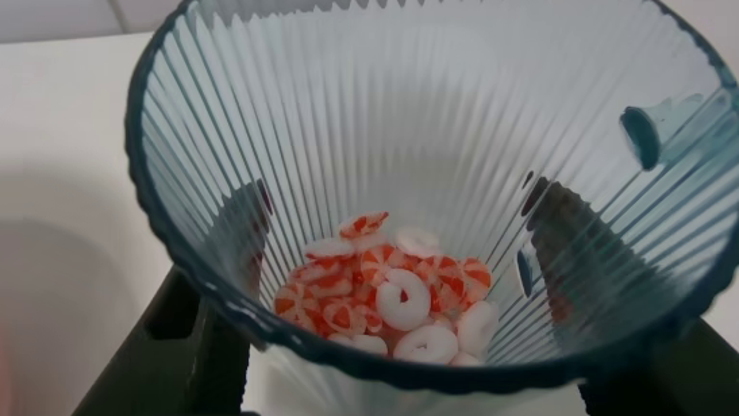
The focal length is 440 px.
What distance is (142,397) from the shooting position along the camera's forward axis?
0.212ft

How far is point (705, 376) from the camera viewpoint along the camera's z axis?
69mm

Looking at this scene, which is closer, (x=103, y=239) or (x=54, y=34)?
(x=103, y=239)

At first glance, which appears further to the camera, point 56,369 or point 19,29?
point 19,29

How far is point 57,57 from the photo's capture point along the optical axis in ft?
0.764

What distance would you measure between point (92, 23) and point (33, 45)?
0.119ft

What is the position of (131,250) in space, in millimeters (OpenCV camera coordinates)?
(-96, 17, 173)

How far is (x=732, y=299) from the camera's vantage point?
0.170 metres

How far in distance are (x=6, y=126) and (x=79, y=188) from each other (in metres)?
0.059

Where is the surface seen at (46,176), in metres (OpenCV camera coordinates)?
(-0.144, -0.014, 0.190)

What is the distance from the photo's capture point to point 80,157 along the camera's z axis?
197mm

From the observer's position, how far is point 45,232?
0.175 metres

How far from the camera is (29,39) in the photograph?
0.255 m

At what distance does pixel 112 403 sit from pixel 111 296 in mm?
115

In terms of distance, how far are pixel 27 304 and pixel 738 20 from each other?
0.396 meters

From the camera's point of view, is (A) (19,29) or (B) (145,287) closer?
(B) (145,287)

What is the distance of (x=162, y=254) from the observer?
0.172 m

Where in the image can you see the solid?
(389, 297)
